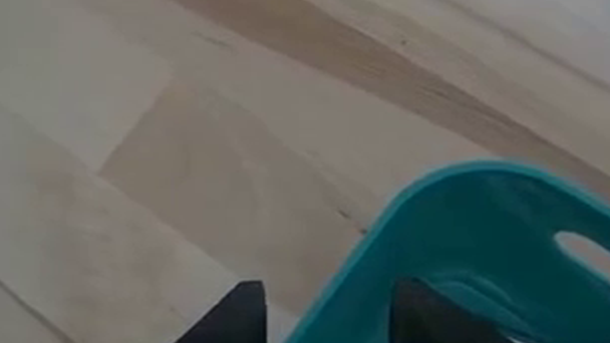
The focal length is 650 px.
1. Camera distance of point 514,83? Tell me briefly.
Depth: 22.1 cm.
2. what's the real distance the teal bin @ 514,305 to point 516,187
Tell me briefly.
Approximately 5.5 cm.
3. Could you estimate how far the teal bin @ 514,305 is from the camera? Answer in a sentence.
The depth is 19.3 cm.
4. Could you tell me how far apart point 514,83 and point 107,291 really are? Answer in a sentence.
It comes to 14.8 cm.
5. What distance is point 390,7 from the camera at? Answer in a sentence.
That's 23.2 cm.
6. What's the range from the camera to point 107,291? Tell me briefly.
Roughly 20.1 cm.
